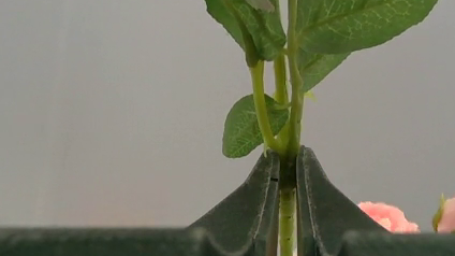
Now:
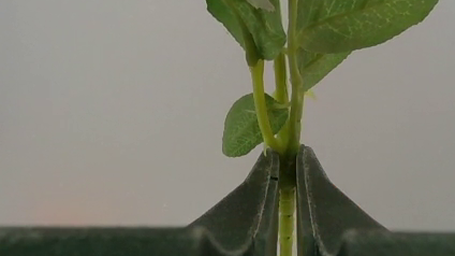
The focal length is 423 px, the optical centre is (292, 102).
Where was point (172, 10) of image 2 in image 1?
[230, 60]
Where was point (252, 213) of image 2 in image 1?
on the gripper
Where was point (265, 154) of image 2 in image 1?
on the gripper
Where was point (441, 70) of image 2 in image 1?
[454, 133]
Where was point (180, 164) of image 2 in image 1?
[219, 190]
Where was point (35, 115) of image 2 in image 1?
[102, 134]
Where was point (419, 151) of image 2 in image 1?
[428, 201]
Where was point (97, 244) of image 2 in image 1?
on the gripper
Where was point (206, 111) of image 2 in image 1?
hidden
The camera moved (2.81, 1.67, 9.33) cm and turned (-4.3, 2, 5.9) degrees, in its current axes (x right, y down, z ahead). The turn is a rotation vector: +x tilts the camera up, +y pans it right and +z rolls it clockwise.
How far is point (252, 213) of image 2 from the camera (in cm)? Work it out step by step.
Same point in image 1: it moves with the camera, so can't triangulate
Depth by eye ≈ 8.7 cm
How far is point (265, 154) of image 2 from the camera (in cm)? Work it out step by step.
Same point in image 1: it moves with the camera, so can't triangulate
Depth by eye ≈ 13.3 cm
